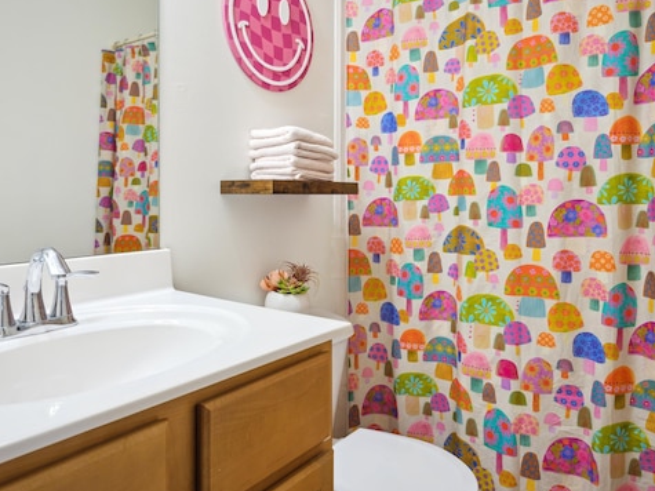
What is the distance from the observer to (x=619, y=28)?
1.38 meters

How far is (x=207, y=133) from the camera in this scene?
136 cm

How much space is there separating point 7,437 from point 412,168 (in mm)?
1478

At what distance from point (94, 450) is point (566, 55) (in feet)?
5.12

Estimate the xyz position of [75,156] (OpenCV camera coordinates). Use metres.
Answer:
(-0.57, -0.20, 1.09)

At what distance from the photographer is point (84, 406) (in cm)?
60

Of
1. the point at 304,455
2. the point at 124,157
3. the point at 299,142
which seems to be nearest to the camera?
the point at 304,455

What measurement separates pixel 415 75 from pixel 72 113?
115 centimetres

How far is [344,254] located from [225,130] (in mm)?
740

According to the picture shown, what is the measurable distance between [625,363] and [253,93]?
4.55 ft

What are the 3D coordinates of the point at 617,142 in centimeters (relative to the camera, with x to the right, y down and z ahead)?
(85, -30, 140)

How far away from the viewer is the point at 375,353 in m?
1.88

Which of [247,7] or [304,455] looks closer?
[304,455]

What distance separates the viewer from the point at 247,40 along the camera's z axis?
57.2 inches

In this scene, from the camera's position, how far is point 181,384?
0.67 meters

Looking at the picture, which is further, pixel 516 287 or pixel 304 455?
pixel 516 287

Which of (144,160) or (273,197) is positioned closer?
(144,160)

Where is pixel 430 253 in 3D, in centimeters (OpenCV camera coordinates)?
(37, 3, 174)

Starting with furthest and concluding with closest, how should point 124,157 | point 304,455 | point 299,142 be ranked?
1. point 299,142
2. point 124,157
3. point 304,455

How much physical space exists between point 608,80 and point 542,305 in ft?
2.29

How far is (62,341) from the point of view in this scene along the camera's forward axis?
0.91 m

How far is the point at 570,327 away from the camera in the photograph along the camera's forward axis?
1486 mm

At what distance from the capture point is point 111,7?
113 cm
